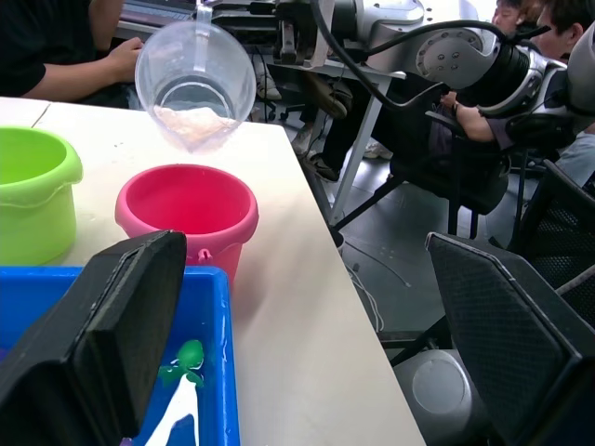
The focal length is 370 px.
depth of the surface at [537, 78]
31 cm
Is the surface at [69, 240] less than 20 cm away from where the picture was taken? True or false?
False
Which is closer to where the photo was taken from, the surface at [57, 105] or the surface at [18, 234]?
The surface at [18, 234]
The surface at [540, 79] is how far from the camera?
31 cm
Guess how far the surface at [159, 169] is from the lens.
31 cm
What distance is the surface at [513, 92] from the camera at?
32 cm
